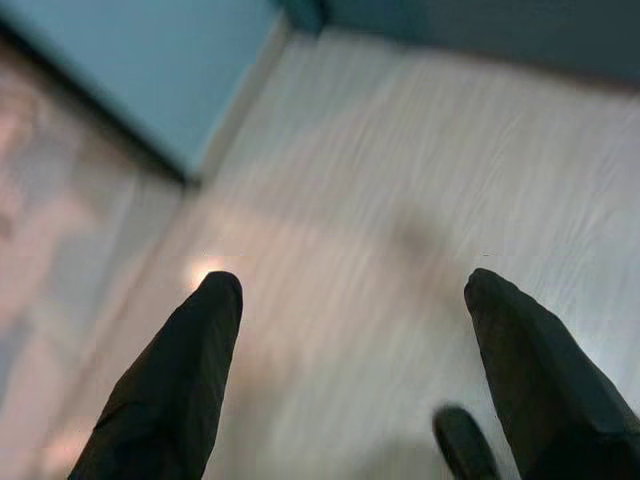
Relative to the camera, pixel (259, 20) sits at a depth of 93 cm.
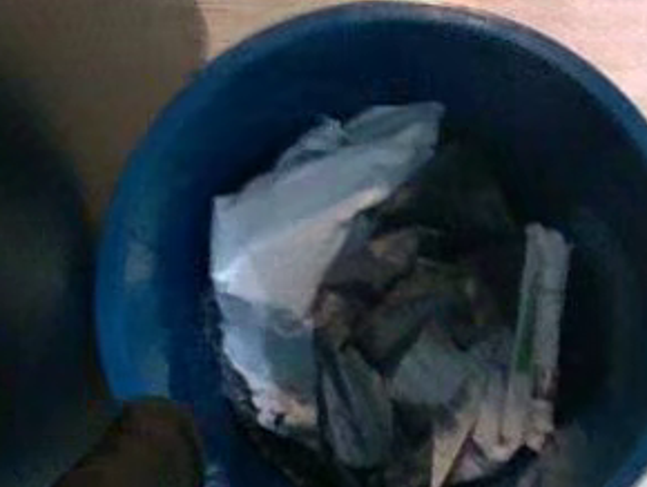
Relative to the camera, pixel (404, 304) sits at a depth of 50 cm.
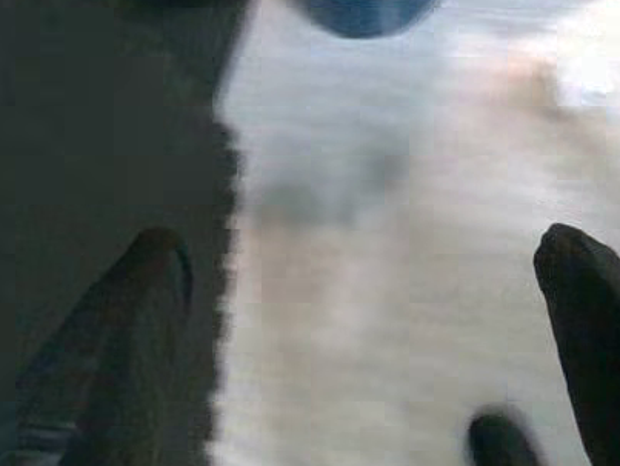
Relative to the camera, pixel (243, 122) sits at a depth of 82 cm.
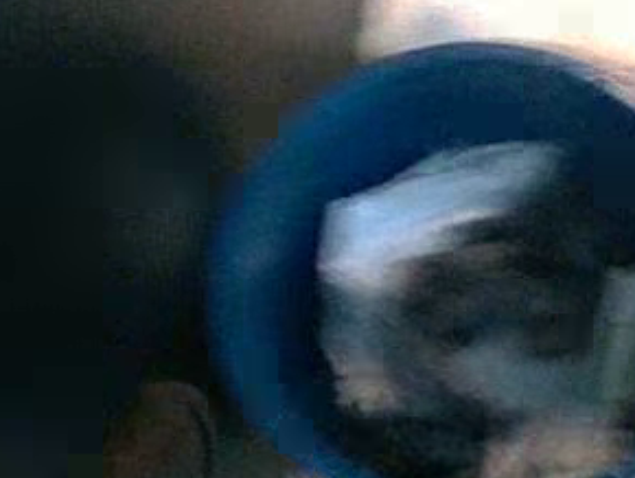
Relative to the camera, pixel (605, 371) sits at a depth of 52 cm.
